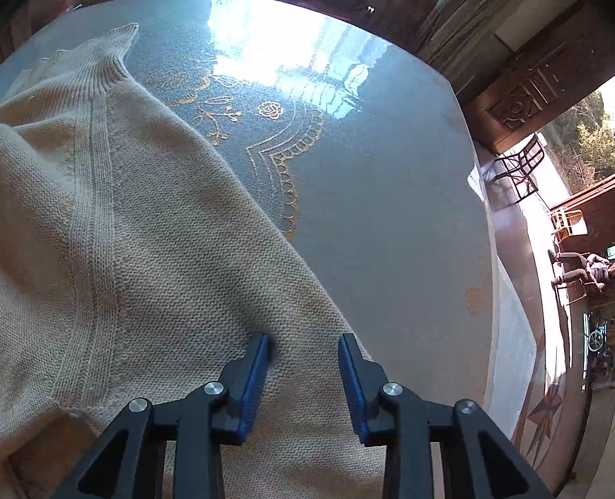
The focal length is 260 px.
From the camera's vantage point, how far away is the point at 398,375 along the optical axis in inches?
5.54

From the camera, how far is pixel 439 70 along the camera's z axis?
1.666 metres

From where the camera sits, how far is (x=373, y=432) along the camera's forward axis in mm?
58

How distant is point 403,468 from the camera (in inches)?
1.58

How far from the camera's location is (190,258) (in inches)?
4.48

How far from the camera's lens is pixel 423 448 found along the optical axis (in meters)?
0.046

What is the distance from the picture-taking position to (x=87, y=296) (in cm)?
8.6

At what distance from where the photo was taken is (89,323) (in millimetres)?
84
